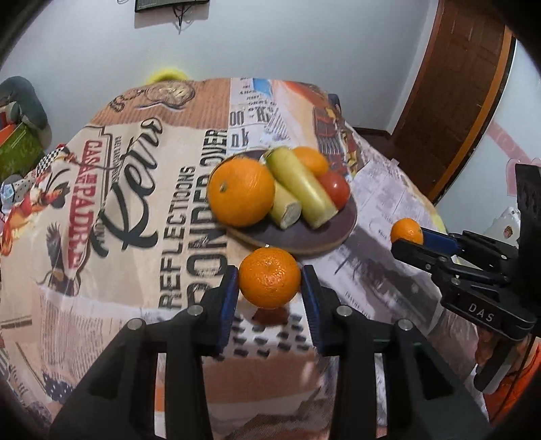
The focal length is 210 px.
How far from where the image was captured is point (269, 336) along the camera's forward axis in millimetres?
158

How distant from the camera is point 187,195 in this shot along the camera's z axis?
0.809 feet

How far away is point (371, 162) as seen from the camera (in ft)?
1.208

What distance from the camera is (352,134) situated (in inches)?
17.38

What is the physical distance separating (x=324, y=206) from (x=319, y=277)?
0.075m

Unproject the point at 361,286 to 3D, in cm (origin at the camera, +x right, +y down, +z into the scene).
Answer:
(9.9, 7.4, 20.3)

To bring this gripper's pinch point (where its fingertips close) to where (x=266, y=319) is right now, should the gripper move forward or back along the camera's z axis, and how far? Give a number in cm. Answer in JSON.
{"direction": "forward", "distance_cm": 3.7}

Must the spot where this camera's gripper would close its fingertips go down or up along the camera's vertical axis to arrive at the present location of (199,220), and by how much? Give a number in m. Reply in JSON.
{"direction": "up", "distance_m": 0.033}

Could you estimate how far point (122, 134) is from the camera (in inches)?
11.53

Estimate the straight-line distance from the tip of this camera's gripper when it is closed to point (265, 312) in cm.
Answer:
6.4

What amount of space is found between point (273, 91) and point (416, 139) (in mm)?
1852

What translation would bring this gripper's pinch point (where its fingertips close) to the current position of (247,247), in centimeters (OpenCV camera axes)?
(-2.4, -0.4, 8.2)

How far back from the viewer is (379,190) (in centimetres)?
31.8

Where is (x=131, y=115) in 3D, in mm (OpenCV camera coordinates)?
(-285, -210, 315)

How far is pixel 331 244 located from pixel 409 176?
181.4 centimetres

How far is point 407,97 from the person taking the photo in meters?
1.476

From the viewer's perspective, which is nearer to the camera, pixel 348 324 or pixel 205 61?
pixel 348 324

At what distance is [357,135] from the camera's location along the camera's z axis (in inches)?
17.92

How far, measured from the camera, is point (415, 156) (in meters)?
1.632

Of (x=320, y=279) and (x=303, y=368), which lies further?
(x=320, y=279)

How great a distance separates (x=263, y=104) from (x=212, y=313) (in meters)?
0.456

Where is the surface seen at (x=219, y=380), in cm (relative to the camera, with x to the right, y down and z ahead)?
(-4.1, 12.8, 12.3)

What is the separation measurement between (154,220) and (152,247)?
0.036 meters

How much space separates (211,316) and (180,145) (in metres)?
0.317

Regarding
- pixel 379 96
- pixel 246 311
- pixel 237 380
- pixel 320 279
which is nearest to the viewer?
pixel 237 380

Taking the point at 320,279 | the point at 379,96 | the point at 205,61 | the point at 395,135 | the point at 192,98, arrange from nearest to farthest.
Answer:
the point at 320,279, the point at 192,98, the point at 205,61, the point at 379,96, the point at 395,135

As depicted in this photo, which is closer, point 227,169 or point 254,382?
point 254,382
